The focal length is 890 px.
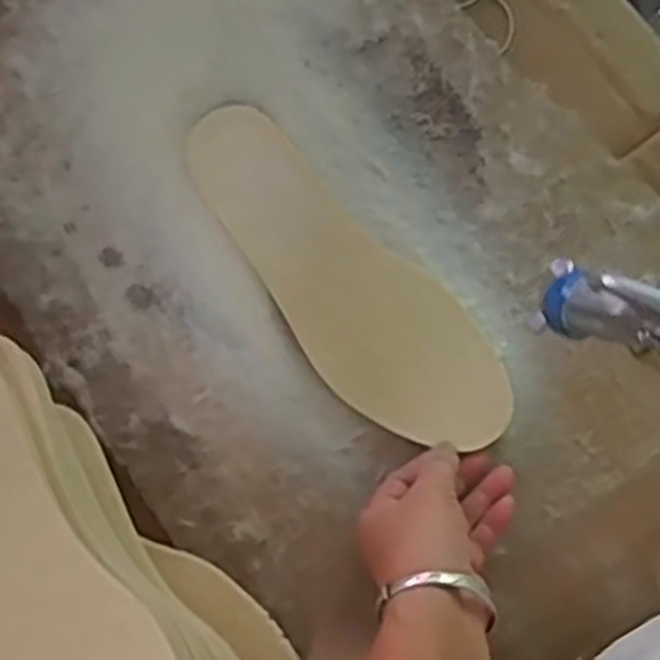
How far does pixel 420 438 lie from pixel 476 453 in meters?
0.035

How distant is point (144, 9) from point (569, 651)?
0.491 m

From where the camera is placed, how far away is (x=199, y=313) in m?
0.567

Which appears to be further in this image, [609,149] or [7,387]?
[609,149]

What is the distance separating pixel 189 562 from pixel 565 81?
0.391 metres

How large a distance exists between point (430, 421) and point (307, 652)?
15.9 cm

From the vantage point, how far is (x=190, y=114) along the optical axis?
58.2 centimetres

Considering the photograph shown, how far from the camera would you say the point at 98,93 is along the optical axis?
591 millimetres

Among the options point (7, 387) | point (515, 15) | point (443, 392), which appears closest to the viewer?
point (7, 387)

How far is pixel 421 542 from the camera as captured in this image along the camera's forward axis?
1.472 feet

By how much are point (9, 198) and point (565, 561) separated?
42.0 cm

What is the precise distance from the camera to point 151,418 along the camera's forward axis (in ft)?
1.842

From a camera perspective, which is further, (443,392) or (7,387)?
(443,392)

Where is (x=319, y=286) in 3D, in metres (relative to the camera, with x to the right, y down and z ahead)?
(-0.006, -0.027, 0.558)

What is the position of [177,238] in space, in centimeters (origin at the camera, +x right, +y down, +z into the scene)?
(-9.7, -5.9, 57.4)

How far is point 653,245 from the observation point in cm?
54.6

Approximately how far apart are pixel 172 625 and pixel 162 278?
0.713 feet

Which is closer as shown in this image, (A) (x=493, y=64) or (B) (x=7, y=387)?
(B) (x=7, y=387)

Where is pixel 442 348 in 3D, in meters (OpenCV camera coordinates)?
(0.070, 0.011, 0.547)

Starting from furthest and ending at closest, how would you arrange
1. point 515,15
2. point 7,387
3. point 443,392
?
point 515,15 > point 443,392 > point 7,387

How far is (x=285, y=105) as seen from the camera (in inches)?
22.78

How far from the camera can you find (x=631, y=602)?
528 millimetres

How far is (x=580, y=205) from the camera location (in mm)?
558
